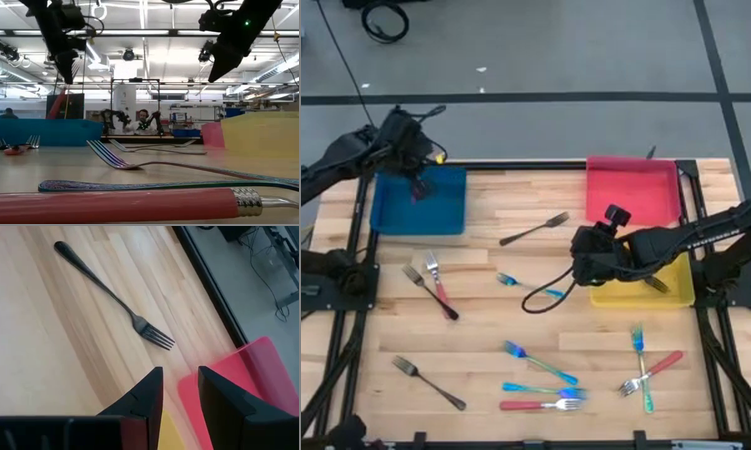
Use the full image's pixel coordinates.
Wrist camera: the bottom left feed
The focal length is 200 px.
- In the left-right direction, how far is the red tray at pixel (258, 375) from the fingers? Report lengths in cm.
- 16.8 centimetres right
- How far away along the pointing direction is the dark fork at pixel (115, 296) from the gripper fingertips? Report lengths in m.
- 0.192 metres
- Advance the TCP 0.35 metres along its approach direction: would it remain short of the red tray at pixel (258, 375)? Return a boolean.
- false
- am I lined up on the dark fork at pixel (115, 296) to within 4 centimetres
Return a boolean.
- false
